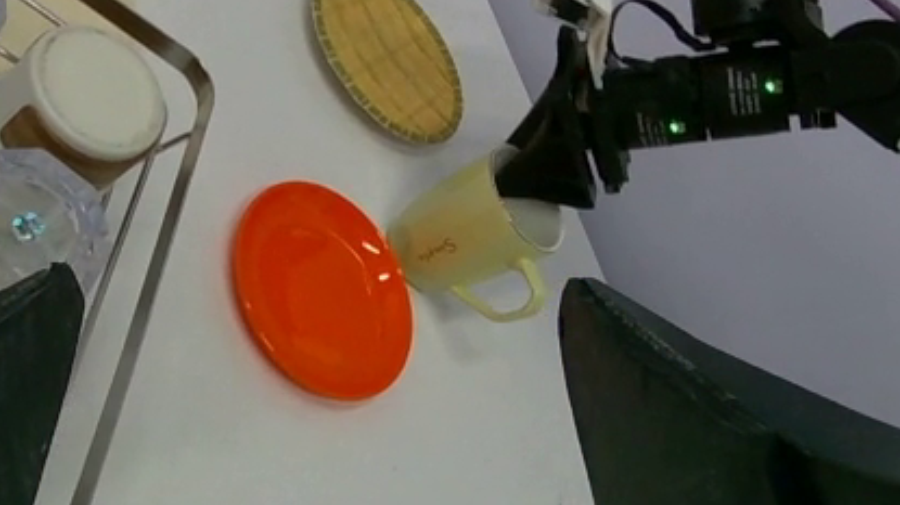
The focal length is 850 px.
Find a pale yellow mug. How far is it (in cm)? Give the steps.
Location: (463, 237)
Opposite edges: (435, 289), (543, 202)
Size in the image = sqrt((543 - 435)^2 + (289 - 202)^2) = 139 px
Physical size: about 10.0 cm
Distance from the camera = focal length * physical size / size in the image = 850 * 10.0 / 139 = 61.2 cm
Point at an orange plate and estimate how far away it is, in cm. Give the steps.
Location: (317, 276)
Opposite edges: (269, 188), (372, 396)
Size in the image = sqrt((372 - 269)^2 + (396 - 188)^2) = 232 px
Physical size: about 15.0 cm
Distance from the camera = focal length * physical size / size in the image = 850 * 15.0 / 232 = 55.0 cm
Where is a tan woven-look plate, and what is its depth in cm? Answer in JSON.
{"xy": [389, 55], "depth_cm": 74.9}
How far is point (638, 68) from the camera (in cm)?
54.9
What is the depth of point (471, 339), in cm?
66.8
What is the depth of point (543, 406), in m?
0.696
